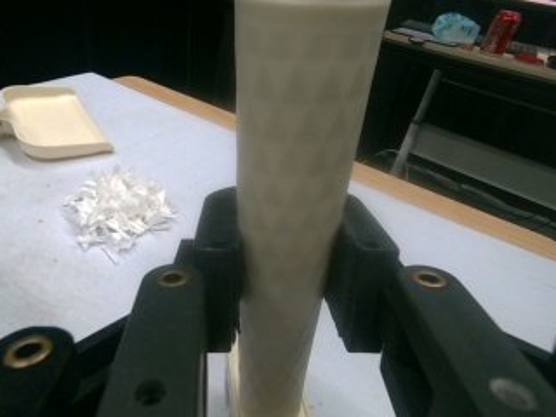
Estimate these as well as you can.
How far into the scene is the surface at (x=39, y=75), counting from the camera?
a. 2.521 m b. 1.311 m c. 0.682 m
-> b
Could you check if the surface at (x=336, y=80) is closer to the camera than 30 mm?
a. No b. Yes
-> a
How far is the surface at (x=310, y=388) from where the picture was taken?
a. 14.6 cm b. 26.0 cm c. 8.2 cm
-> b
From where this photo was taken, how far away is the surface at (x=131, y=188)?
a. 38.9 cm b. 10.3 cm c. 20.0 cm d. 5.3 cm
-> a
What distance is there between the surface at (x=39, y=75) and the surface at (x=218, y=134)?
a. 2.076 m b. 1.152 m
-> b
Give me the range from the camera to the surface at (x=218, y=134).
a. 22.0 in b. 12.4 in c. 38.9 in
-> a
